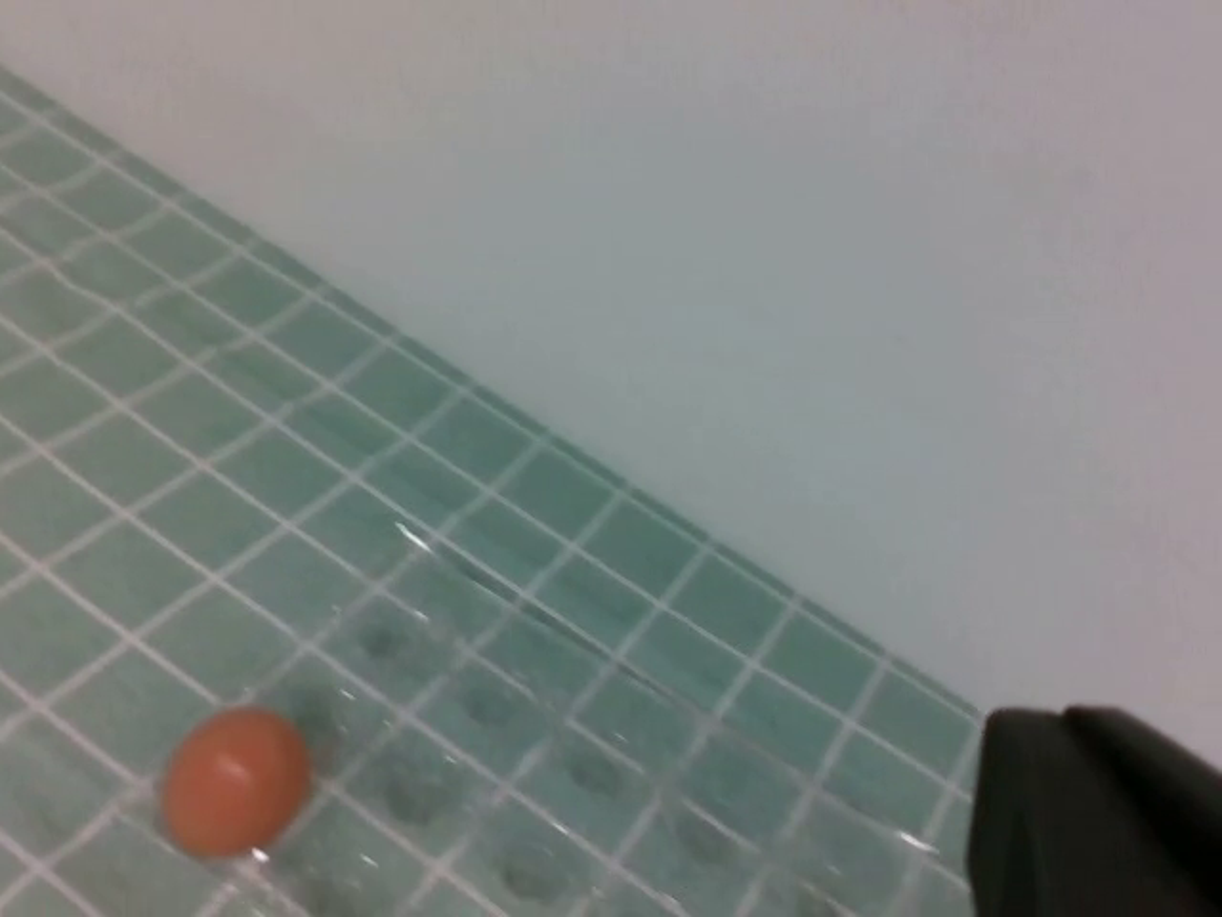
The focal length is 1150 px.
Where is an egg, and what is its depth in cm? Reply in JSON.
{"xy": [235, 780], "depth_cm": 37.0}
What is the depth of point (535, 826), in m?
0.409
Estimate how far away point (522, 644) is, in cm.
46.1
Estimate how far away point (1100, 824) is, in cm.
9.1
